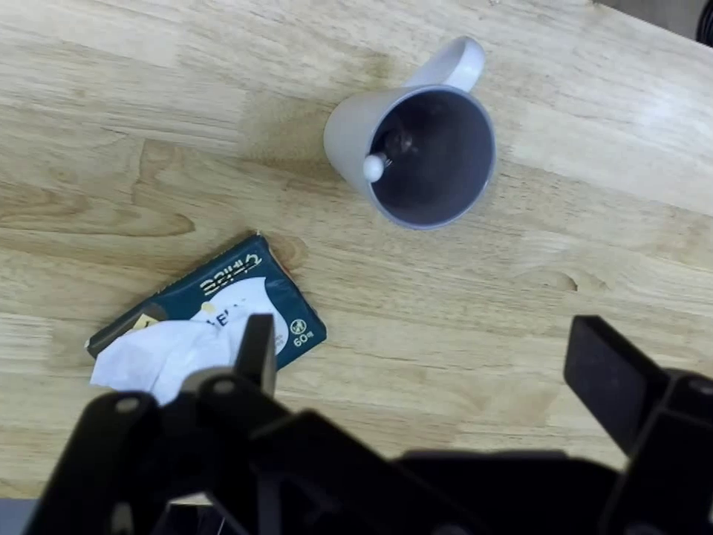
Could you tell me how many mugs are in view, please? Just one.
How far is pixel (73, 274) away from the mug at (446, 163)? Reply in plain English. It comes to 29.0 centimetres.
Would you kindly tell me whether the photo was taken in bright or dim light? The scene looks brightly and fairly evenly lit.
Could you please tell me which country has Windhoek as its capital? Windhoek is the capital of Namibia.
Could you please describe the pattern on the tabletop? It has a light wood-grain pattern with darker streaks and swirls.
Compute the depth of the mug at (446, 163) in camera coordinates. Reply in plain English. 37.5 centimetres from the camera.
